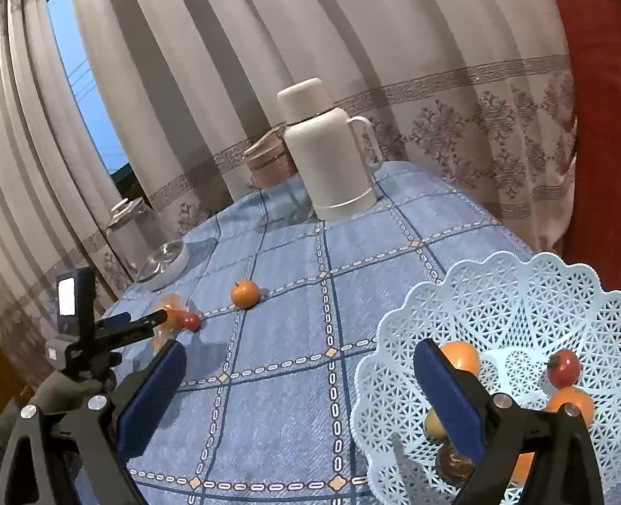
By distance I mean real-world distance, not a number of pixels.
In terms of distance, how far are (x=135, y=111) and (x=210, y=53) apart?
0.807 feet

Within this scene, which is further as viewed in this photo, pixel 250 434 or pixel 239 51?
pixel 239 51

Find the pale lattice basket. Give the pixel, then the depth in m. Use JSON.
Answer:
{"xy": [531, 293], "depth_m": 0.184}

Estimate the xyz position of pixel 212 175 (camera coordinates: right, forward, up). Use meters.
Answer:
(-0.260, 0.714, 0.209)

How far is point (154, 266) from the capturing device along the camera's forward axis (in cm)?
61.0

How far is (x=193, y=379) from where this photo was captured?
0.301m

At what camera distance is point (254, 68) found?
0.547 meters

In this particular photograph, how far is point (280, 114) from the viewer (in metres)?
0.602

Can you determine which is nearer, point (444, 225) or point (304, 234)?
point (444, 225)

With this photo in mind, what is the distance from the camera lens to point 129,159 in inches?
23.60

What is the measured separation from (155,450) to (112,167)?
848 millimetres

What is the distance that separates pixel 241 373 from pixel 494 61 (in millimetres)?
877

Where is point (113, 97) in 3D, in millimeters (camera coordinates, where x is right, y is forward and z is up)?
(-505, 526, 414)

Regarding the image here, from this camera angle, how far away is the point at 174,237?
2.076 ft

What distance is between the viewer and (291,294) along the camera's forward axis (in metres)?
0.371

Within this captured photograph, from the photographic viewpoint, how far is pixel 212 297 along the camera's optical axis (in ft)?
1.451

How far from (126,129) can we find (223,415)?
0.704 m

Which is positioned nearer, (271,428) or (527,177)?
(271,428)
